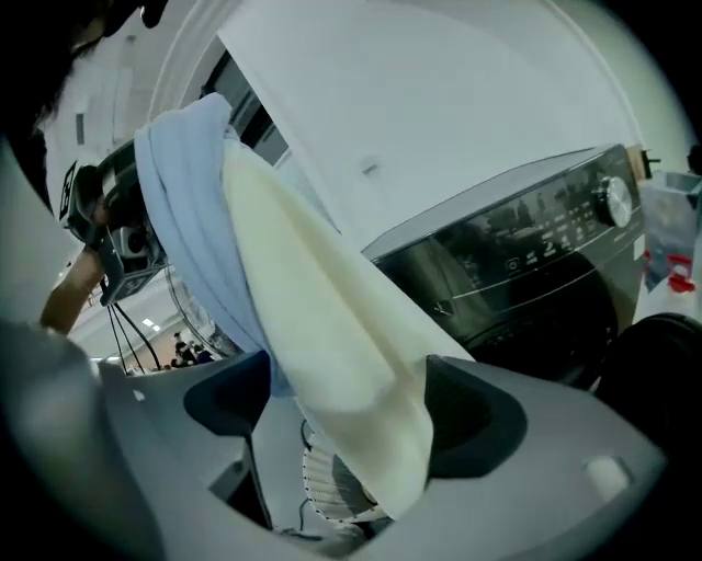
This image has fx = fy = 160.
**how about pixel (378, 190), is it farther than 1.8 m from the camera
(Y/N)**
N

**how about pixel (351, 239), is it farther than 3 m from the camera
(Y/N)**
N

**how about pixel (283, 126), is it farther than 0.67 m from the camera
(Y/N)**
Y

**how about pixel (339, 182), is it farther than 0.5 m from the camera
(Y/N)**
Y

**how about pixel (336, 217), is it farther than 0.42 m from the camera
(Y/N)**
Y

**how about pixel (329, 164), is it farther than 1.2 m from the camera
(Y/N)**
N

